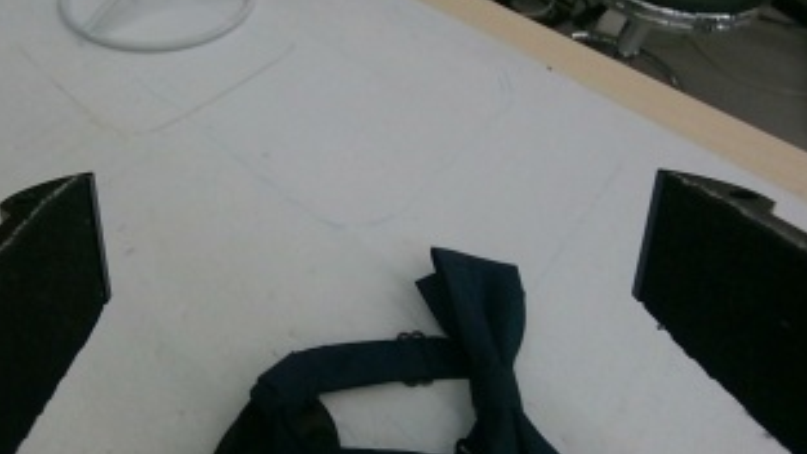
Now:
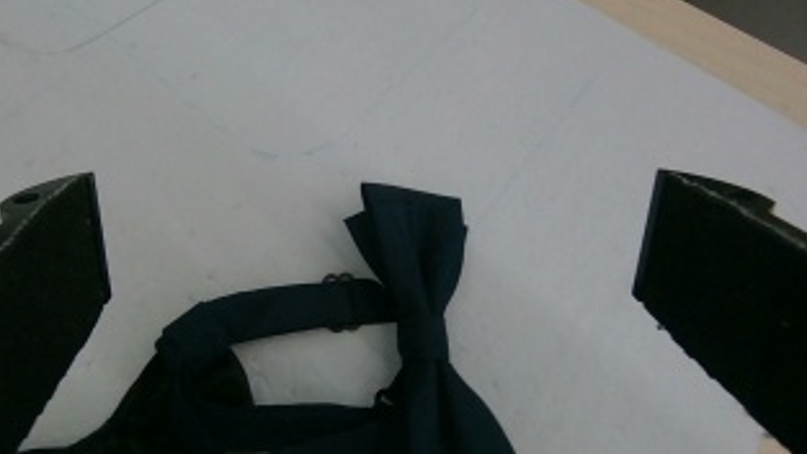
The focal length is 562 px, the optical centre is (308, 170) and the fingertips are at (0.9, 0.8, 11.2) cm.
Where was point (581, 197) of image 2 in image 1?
[625, 267]
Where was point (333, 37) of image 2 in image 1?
[388, 123]
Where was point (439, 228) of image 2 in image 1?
[501, 291]
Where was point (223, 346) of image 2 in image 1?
[311, 395]
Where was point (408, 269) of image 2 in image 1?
[478, 326]
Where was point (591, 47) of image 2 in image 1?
[619, 136]
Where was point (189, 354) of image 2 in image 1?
[286, 398]
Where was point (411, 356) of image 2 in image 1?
[486, 407]
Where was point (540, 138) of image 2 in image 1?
[581, 214]
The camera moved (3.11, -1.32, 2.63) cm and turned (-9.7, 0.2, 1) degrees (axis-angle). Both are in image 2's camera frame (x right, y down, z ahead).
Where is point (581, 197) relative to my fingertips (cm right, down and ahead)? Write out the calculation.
In image 1: (625, 267)
Lens distortion: small
Without the rotation = (625, 267) rotated by (9.7, -0.2, -1) degrees = (619, 165)
Disparity in x = 619 − 581 = 38 px
Pixels from centre = 619 − 308 = 311 px
Depth = (focal length × move right − pixels from centre × move ahead) ÷ disparity = (562 × 3.11 − 311 × 2.63) ÷ 38 = (1747.82 − 817.93) ÷ 38 = 929.89 ÷ 38 = 24.5 cm
Right of the camera = (x − centre x) × depth ÷ focal length = (581 − 308) × 24.5 ÷ 562 = 11.9 cm
Down from the camera = (y − centre y) × depth ÷ focal length = (197 − 170) × 24.5 ÷ 562 = 1.2 cm
Offset = (right, down, depth) − fingertips = (11.9, 1.2, 24.5) − (0.9, 0.8, 11.2) = (11.0, 0.4, 13.3) cm
Would closing now pinch that exact spot? no
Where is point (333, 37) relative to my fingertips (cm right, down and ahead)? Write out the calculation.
In image 1: (388, 123)
Lens distortion: small
Without the rotation = (388, 123) rotated by (9.7, -0.2, -1) degrees = (387, 23)
Disparity in x = 387 − 333 = 54 px
Pixels from centre = 387 − 308 = 79 px
Depth = (focal length × move right − pixels from centre × move ahead) ÷ disparity = (562 × 3.11 − 79 × 2.63) ÷ 54 = (1747.82 − 207.77) ÷ 54 = 1540.05 ÷ 54 = 28.5 cm
Right of the camera = (x − centre x) × depth ÷ focal length = (333 − 308) × 28.5 ÷ 562 = 1.3 cm
Down from the camera = (y − centre y) × depth ÷ focal length = (37 − 170) × 28.5 ÷ 562 = -6.7 cm
Offset = (right, down, depth) − fingertips = (1.3, -6.7, 28.5) − (0.9, 0.8, 11.2) = (0.4, -7.5, 17.3) cm
Would closing now pinch that exact spot? no
